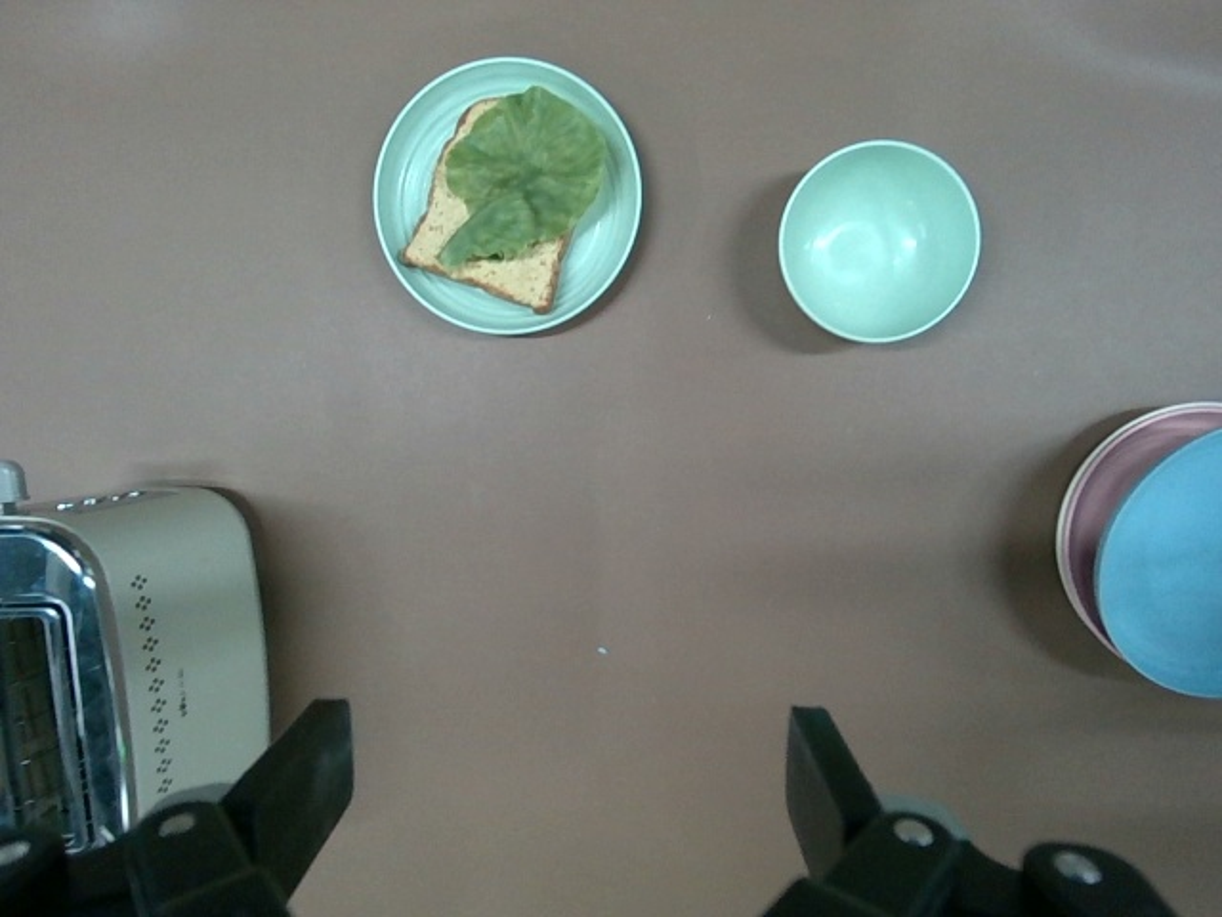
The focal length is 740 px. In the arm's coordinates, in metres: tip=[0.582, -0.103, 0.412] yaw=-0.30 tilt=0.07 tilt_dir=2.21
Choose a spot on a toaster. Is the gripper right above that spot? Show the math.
Toaster: pixel (134, 658)
Spot straight below the gripper: (634, 521)
Offset right in the picture ≈ -0.299 m
Offset up in the picture ≈ -0.061 m
Picture right, in the arm's axes = (cos(yaw), sin(yaw)) = (cos(-0.30), sin(-0.30)) = (0.955, -0.296)
Picture up, in the arm's axes = (-sin(yaw), cos(yaw)) = (0.296, 0.955)
Move = offset right * picture right + offset up * picture up = -0.299 * (0.955, -0.296) + (-0.061) * (0.296, 0.955) = (-0.304, 0.030) m
Target = tip + move = (0.582, -0.103) + (-0.304, 0.030) = (0.278, -0.073) m
Distance to move = sqrt((-0.304)^2 + 0.030^2) = 0.305 m
Lined up (within 0.02 m)? 0.305 >= 0.02, so no
